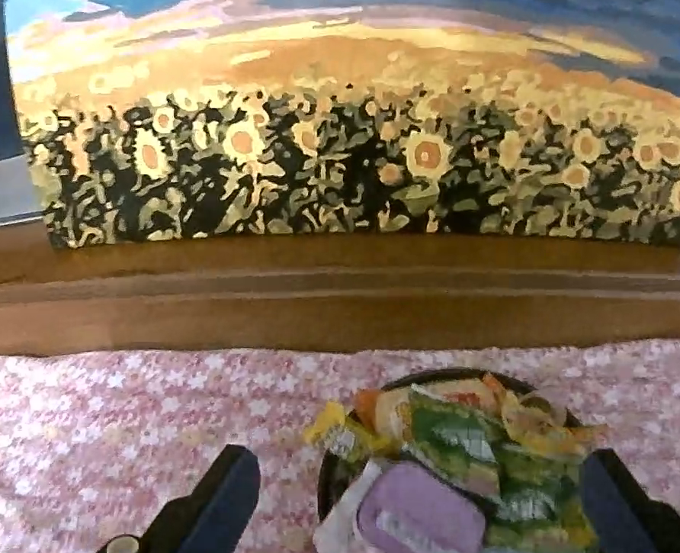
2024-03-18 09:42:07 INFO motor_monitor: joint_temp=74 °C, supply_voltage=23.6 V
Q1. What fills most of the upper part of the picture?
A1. It is a picture of a field of sunflowers beneath a cloudy sky.

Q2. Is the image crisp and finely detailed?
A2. No, the image is rather soft and grainy, and fine details are smeared.

Q3. Of the spot at pixel x=507, y=369 and the point at x=420, y=524, which is a longer way from the camera? Answer in a sentence.
A3. Ranking the spot at pixel x=507, y=369 and the point at x=420, y=524 by depth, the farther comes out as the spot at pixel x=507, y=369.

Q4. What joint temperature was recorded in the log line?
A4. The recorded joint temperature was 74 °C.

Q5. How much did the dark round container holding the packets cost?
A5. The photo does not show any price, so its cost cannot be determined.

Q6. Tell me how far it is between the pink flowered cloth at x=56, y=454 and the sunflower-field painting at x=360, y=110. (in centimetres) Answer in a sentence.
A6. A straight line from the pink flowered cloth at x=56, y=454 to the sunflower-field painting at x=360, y=110 would be 30.5 centimetres long.

Q7. depth of the pink flowered cloth at x=56, y=454
(in centimetres) Answer in a sentence.
A7. The pink flowered cloth at x=56, y=454 appears at a camera distance of 27.2 centimetres.

